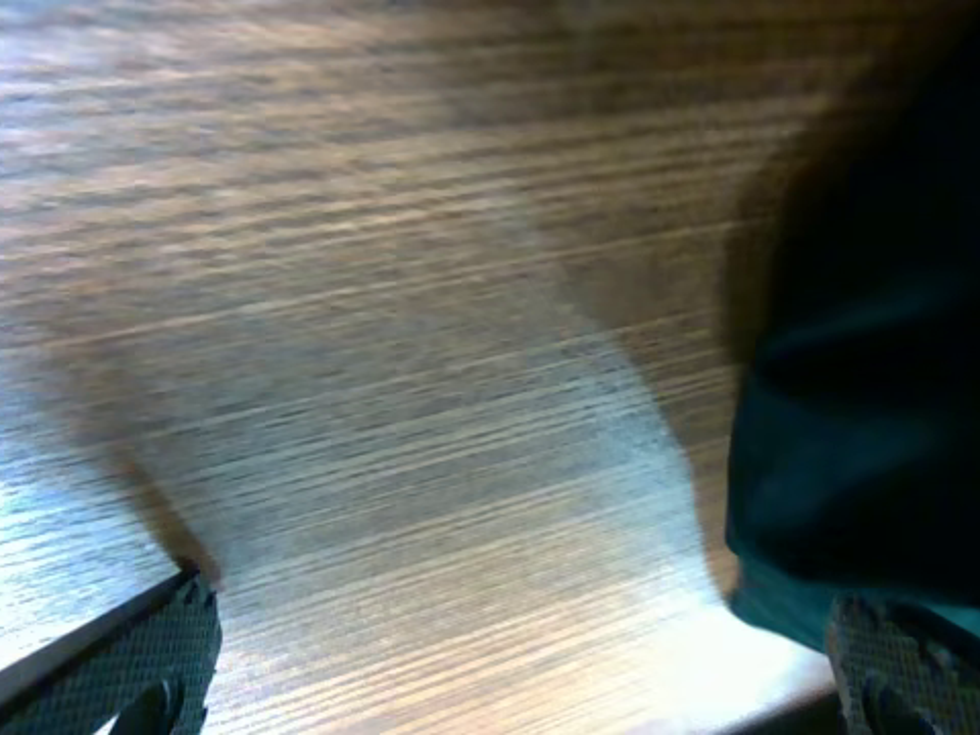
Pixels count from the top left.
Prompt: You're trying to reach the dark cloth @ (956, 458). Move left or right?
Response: Right

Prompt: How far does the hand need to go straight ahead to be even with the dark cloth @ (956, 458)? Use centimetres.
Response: 1.3 centimetres

